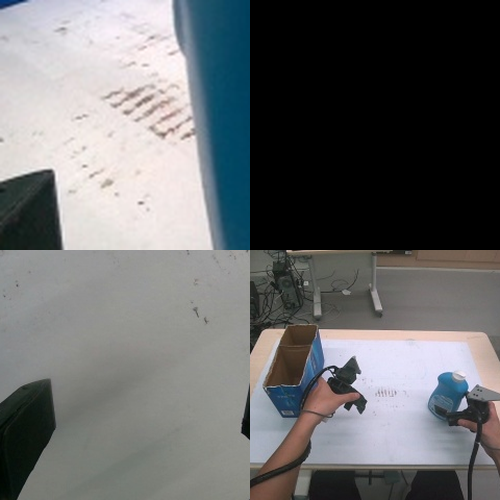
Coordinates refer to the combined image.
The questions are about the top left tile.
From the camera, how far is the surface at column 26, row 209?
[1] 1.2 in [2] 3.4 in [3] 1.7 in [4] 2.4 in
2
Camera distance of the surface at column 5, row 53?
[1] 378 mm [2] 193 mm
1
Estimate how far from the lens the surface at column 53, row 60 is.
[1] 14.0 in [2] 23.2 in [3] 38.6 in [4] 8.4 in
1
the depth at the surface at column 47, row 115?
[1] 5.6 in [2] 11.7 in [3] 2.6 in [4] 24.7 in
2
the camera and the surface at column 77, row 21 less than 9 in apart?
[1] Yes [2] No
2
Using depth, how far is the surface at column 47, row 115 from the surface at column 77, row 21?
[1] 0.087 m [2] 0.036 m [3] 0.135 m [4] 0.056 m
3
